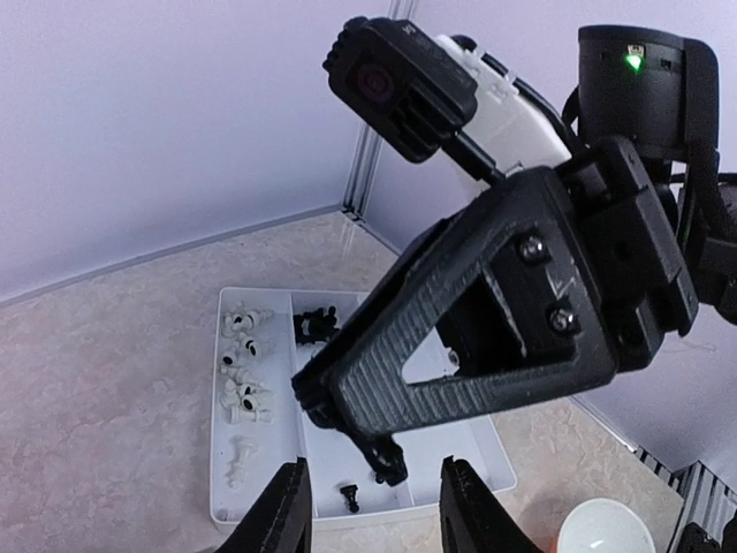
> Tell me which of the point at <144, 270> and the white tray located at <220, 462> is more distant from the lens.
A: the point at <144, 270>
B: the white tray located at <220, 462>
A
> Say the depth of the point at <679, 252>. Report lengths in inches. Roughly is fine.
4 inches
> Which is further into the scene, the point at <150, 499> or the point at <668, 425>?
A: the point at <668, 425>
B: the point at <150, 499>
A
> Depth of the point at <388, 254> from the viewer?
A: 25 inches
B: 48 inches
A
